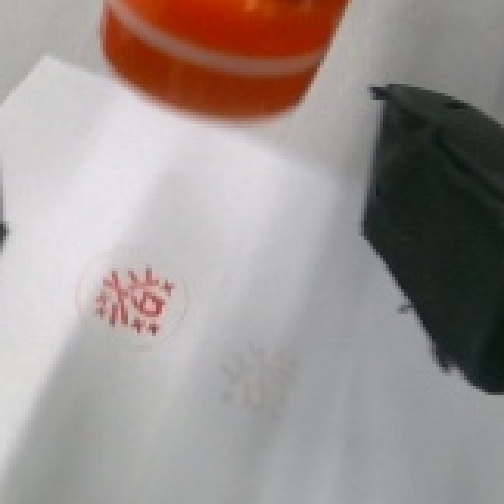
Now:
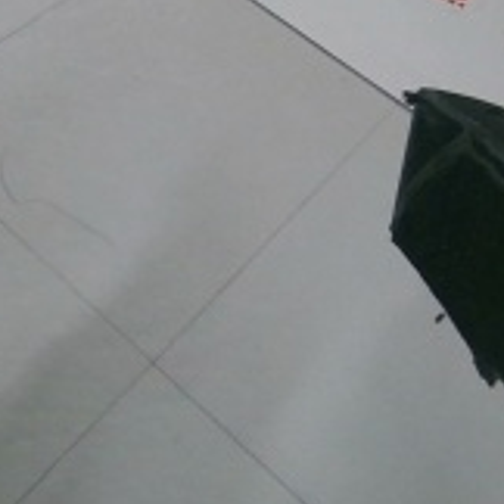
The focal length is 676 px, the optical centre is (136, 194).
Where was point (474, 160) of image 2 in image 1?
on the gripper
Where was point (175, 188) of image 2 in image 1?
out of view
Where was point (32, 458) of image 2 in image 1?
out of view
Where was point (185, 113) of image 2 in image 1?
out of view
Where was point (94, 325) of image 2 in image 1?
out of view
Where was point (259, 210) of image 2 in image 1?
out of view
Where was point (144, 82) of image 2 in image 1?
out of view
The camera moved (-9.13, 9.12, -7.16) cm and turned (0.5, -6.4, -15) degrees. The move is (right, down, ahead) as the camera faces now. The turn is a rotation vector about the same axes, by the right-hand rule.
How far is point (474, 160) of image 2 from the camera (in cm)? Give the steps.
Match in image 1: it moves with the camera, so can't triangulate
Estimated depth: about 8.8 cm
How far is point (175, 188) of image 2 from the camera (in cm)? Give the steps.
Match in image 1: out of view, so can't triangulate
Estimated depth: about 16.5 cm
